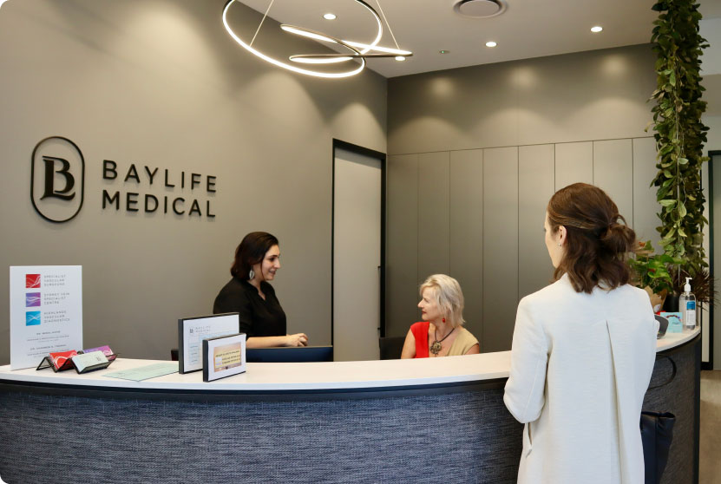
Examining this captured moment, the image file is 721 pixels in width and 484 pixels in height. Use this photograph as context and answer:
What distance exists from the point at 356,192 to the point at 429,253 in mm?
1186

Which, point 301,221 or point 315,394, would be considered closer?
point 315,394

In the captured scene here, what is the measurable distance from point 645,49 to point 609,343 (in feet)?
17.3

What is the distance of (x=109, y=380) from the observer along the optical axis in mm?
1991

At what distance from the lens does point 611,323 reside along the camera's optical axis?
1742 millimetres

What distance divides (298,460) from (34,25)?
3.03 meters

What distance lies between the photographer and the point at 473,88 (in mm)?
6711

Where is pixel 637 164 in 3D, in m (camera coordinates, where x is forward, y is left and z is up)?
(5.91, -2.90, 0.81)

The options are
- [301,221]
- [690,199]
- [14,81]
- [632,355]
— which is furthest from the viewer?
[301,221]

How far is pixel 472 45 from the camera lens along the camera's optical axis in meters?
6.03

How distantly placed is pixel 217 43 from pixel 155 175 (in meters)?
1.31

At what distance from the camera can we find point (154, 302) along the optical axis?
413 cm

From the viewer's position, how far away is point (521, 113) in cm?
646

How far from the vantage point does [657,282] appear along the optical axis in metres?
3.70

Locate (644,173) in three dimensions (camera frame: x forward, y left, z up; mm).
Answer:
(5887, -2965, 721)

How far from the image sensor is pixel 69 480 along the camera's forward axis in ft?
6.72

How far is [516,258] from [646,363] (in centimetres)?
468

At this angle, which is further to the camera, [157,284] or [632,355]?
[157,284]

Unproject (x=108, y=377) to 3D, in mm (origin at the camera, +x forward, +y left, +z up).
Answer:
(2021, 903, -487)

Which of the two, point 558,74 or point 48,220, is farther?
point 558,74

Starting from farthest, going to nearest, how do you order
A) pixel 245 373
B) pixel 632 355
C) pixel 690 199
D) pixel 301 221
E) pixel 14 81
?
pixel 301 221 → pixel 690 199 → pixel 14 81 → pixel 245 373 → pixel 632 355

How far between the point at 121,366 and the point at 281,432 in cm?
76

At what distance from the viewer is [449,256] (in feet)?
22.3
